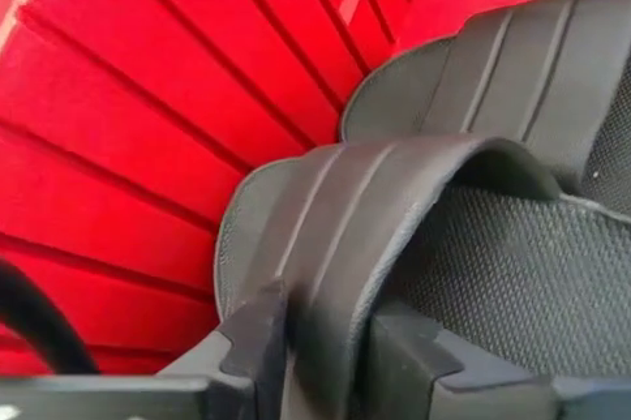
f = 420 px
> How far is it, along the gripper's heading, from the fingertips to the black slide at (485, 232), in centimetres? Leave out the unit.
2.5
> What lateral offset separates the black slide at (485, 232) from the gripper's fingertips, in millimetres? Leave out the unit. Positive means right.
54
